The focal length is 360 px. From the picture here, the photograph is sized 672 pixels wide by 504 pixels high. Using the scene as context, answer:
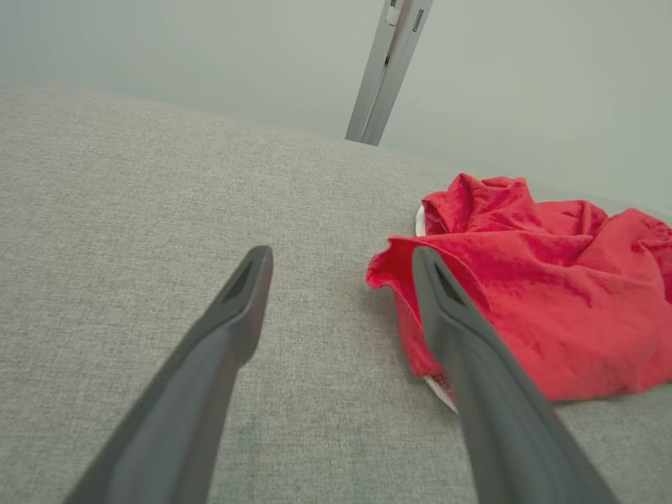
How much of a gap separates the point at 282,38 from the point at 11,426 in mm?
635

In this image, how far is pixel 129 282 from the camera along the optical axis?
18.4 cm

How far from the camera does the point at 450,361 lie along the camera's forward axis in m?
0.08

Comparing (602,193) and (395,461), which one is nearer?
(395,461)

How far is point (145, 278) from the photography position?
18.9cm

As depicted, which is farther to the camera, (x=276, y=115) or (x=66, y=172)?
(x=276, y=115)

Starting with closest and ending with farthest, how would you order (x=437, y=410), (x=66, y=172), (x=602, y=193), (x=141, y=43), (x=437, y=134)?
(x=437, y=410) < (x=66, y=172) < (x=141, y=43) < (x=437, y=134) < (x=602, y=193)

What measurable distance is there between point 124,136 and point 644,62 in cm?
92.2

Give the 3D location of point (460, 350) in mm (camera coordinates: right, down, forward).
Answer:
(27, 21, 76)

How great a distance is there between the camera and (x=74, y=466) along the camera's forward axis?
127mm

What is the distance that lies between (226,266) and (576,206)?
31.6 centimetres

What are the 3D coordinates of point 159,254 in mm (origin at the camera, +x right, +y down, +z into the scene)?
(-102, 1, 203)

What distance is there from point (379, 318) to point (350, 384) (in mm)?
46

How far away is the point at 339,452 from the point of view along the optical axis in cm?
15.6

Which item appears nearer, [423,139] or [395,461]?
[395,461]

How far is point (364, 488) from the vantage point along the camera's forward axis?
5.90 inches

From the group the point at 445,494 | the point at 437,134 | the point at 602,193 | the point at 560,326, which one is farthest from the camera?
the point at 602,193

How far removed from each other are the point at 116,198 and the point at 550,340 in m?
0.28

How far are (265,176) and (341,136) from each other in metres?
0.47

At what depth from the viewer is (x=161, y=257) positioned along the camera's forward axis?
0.20 meters

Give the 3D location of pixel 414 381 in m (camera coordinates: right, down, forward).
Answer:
(0.042, 0.068, 0.188)

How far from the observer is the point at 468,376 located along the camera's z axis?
2.82 inches

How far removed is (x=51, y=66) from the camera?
581 millimetres
